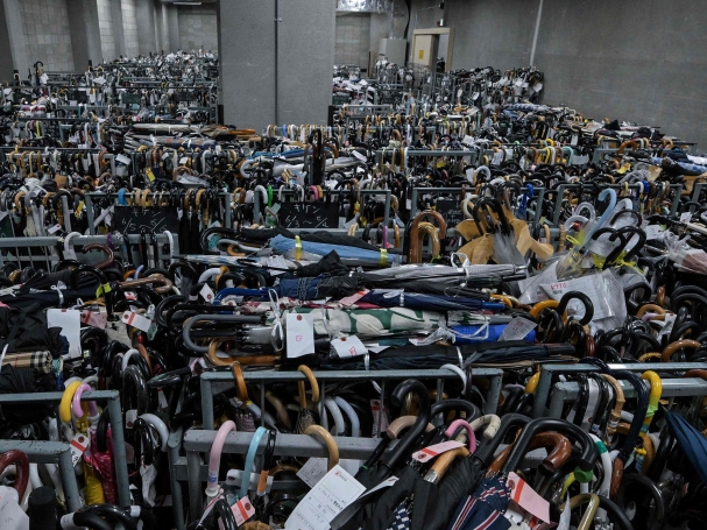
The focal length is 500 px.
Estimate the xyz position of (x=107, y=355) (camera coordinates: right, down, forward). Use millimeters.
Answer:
(-1144, 420, 2188)

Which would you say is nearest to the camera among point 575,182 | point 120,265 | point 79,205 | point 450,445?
point 450,445

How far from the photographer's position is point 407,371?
2.14 metres

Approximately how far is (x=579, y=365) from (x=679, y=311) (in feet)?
4.94

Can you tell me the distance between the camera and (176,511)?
2.04 meters

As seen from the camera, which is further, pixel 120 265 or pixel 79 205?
pixel 79 205

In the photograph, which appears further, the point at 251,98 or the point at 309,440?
the point at 251,98

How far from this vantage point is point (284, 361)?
2.27 meters

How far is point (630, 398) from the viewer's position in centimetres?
227

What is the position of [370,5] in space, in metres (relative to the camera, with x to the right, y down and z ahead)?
(0.81, -14.95, 28.82)

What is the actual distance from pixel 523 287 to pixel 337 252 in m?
1.21

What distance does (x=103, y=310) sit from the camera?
2.47m

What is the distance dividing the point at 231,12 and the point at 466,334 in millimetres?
7370

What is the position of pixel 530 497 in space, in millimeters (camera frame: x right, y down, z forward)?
(545, 741, 1734)

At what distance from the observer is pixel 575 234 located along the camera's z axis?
403cm

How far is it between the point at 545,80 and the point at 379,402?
16.4 metres

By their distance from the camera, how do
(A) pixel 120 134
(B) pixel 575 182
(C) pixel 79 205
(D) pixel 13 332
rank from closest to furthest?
(D) pixel 13 332, (C) pixel 79 205, (B) pixel 575 182, (A) pixel 120 134

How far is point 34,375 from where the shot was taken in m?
1.91

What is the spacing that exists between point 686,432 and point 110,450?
2101mm

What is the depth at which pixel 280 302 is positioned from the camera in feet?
8.75

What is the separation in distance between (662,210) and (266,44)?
609 centimetres

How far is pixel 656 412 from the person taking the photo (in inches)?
92.2

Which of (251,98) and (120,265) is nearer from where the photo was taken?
(120,265)
